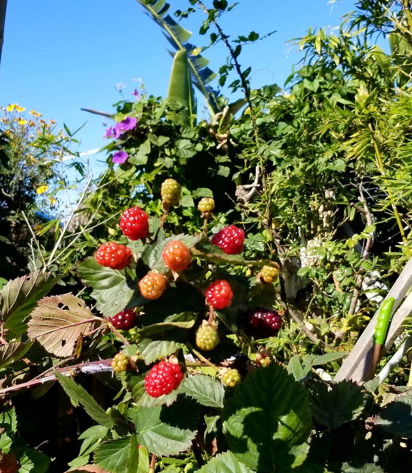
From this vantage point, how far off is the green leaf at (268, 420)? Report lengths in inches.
15.5 in
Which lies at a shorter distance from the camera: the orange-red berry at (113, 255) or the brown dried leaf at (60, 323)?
the orange-red berry
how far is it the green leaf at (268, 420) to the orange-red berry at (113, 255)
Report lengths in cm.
14.0 cm
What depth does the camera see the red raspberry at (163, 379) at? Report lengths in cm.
35.0 cm
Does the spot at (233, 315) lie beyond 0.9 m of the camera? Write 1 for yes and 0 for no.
0
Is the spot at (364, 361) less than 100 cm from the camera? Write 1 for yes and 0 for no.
1
